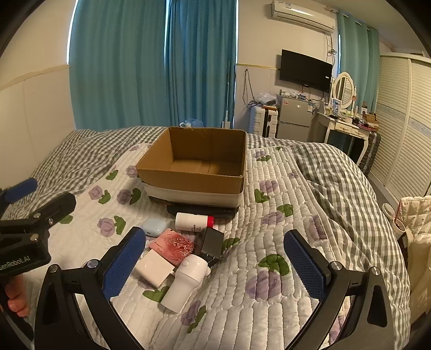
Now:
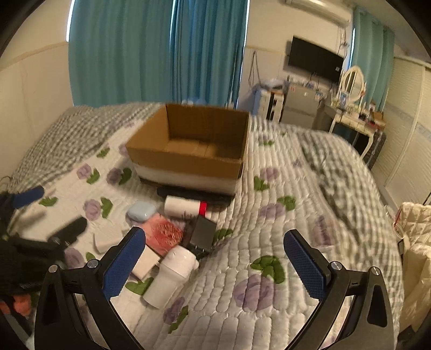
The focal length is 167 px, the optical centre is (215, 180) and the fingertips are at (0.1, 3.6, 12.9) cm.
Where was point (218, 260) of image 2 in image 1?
[228, 264]
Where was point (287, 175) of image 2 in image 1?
[284, 185]
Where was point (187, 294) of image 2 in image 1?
[202, 297]
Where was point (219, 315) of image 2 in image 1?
[235, 308]
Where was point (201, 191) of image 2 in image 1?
[207, 206]
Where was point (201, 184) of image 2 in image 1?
[207, 199]
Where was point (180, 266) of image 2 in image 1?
[194, 272]
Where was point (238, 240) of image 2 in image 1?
[244, 245]
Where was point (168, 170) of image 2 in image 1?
[175, 188]
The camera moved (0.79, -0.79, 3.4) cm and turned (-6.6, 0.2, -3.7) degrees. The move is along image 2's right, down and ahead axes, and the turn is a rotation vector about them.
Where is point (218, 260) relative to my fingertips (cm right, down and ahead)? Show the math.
In image 1: (228, 264)
Lens distortion: too large to triangulate
Depth by eye ≈ 20.8 cm
Right of the camera ≈ 0.4 cm
Down from the camera ≈ 10.8 cm
Offset = (right, down, depth) - fingertips = (0.4, 10.8, 20.8) - (0.1, 3.6, 12.9) = (0.3, 7.2, 7.9) cm
Between the fingers? no
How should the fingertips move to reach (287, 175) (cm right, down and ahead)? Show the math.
In image 1: (284, 185)
Lens distortion: small
Corrected for the turn = (284, 185) rotated by (6.6, -0.2, 3.7) degrees = (284, 170)
Parallax in y = 170 - 175 = -5 px, too small to triangulate
Depth by eye ≈ 32.1 cm
Right of the camera ≈ 14.8 cm
Down from the camera ≈ -1.2 cm
Offset = (right, down, depth) - fingertips = (14.8, -1.2, 32.1) - (0.1, 3.6, 12.9) = (14.7, -4.8, 19.2) cm
Between the fingers? no
